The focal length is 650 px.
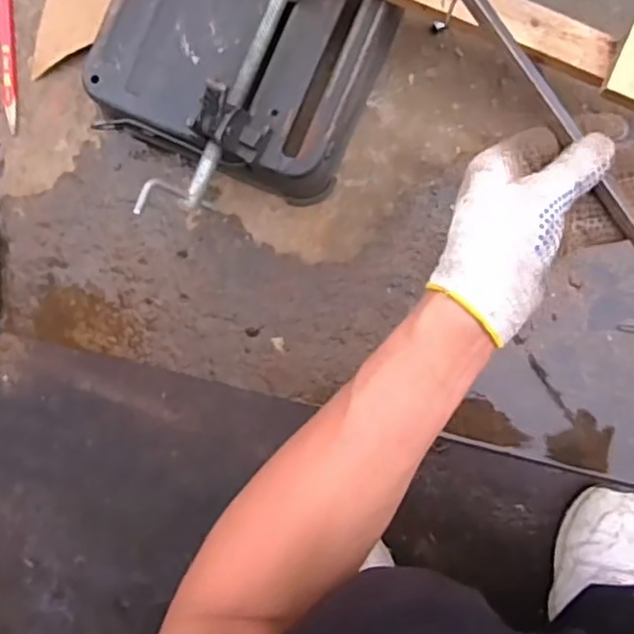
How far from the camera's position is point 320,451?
0.393 metres

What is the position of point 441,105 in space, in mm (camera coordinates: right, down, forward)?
(135, -230, 677)

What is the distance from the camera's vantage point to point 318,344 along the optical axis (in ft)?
2.275

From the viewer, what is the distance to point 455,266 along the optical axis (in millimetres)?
362

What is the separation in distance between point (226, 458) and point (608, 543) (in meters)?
0.381

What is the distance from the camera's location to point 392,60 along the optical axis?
679 mm

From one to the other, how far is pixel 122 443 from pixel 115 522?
0.077 meters

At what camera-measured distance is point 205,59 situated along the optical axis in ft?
2.030

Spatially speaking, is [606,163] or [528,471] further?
[528,471]

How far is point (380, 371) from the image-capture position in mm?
375

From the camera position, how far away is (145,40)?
625 mm

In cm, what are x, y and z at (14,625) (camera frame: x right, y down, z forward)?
(-29.7, 30.3, 70.1)

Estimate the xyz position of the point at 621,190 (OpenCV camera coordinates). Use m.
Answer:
(0.189, -0.079, 0.383)

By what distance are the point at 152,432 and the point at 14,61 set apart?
421 mm

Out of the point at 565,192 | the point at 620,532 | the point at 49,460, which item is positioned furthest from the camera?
the point at 49,460

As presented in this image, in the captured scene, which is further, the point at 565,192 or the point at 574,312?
the point at 574,312

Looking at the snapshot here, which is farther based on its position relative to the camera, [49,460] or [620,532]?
[49,460]

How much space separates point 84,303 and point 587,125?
53.0cm

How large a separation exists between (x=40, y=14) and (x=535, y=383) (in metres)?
0.661

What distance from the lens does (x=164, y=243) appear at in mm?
700

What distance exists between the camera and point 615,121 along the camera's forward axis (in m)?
0.386

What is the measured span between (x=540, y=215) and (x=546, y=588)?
478 millimetres

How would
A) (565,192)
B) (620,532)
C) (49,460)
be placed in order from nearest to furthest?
(565,192) < (620,532) < (49,460)
